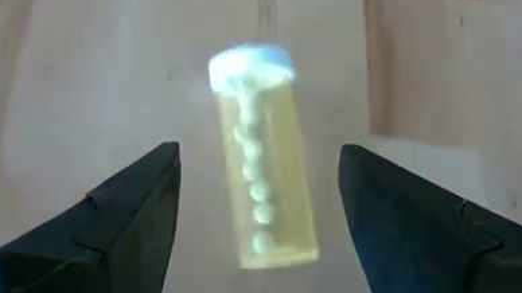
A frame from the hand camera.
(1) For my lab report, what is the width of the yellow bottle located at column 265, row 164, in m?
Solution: Roughly 0.028 m.
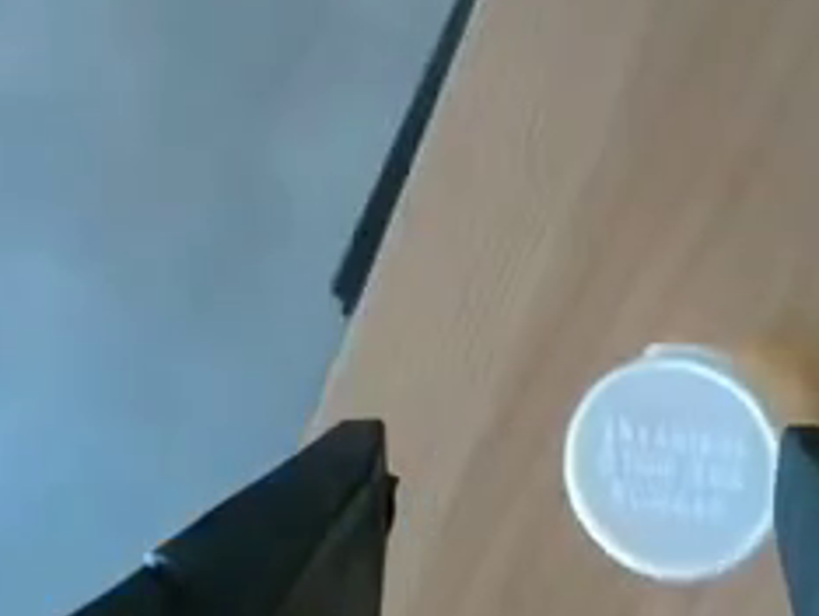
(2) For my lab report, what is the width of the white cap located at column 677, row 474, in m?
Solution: Roughly 0.025 m.
